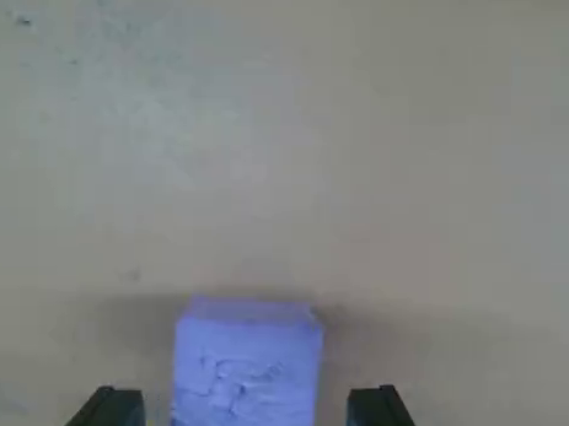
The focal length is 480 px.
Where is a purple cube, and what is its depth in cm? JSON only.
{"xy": [246, 354], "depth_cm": 17.9}
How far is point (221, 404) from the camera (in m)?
0.179
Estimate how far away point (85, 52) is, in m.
0.235
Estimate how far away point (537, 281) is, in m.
0.252
